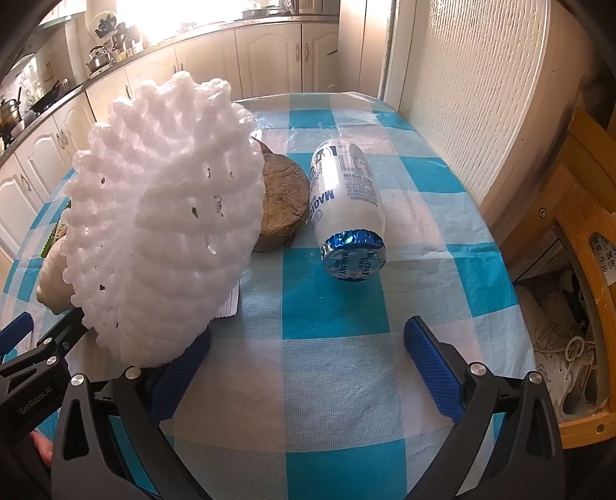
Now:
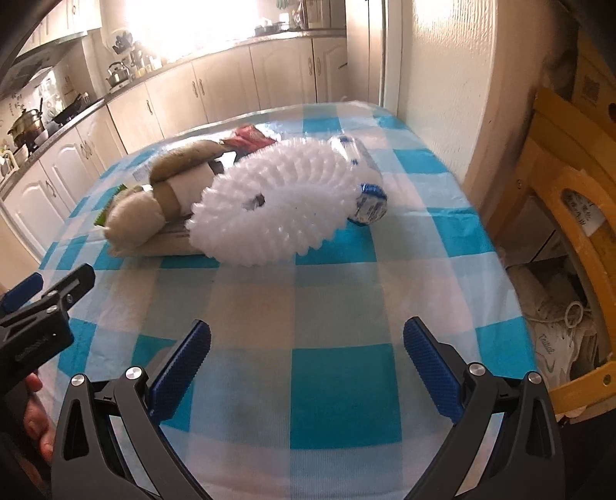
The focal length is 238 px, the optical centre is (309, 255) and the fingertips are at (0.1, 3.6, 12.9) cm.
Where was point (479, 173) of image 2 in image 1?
[499, 193]
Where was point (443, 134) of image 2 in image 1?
[459, 142]
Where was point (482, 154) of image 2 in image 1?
[507, 174]
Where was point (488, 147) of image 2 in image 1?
[514, 167]
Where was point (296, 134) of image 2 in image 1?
[281, 130]
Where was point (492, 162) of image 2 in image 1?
[514, 182]
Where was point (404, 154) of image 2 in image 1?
[413, 164]
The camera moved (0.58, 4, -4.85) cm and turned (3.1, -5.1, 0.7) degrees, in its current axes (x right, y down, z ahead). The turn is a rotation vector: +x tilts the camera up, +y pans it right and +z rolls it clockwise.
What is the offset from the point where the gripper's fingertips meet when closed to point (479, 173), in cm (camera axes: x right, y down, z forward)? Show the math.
In image 1: (499, 193)
Lens distortion: too large to triangulate
Estimated depth ≈ 20.2 cm
Right of the camera ≈ 18.8 cm
Down from the camera ≈ -9.2 cm
Offset = (right, down, depth) - fingertips = (18.8, -9.2, 20.2) - (0.1, 3.6, 12.9) = (18.7, -12.8, 7.3) cm
Would closing now pinch that exact spot? no
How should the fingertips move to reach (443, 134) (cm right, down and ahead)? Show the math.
In image 1: (459, 142)
Lens distortion: large, but it has little effect on this depth
With the camera's turn undone = (459, 142) rotated by (-3.1, 5.1, -0.7) degrees = (485, 149)
Parallax in x = 485 - 443 = 42 px
Pixels from centre = 485 - 309 = 176 px
Depth = (focal length × move right - pixels from centre × move ahead) / parallax = (238 × 0.58 - 176 × (-4.85)) / 42 = (138.04 - (-853.6)) / 42 = 991.64 / 42 = 23.6 cm
Right of the camera ≈ 16.9 cm
Down from the camera ≈ -15.4 cm
Offset = (right, down, depth) - fingertips = (16.9, -15.4, 23.6) - (0.1, 3.6, 12.9) = (16.8, -19.0, 10.7) cm
Would closing now pinch that exact spot? no
